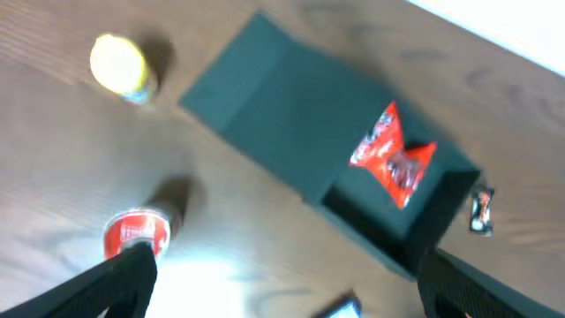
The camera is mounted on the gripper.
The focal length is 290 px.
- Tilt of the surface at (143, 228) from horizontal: 4 deg
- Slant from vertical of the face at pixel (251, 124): 82 deg
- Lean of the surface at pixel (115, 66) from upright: 71 deg
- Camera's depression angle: 79 deg
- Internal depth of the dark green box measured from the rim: 7.3 cm
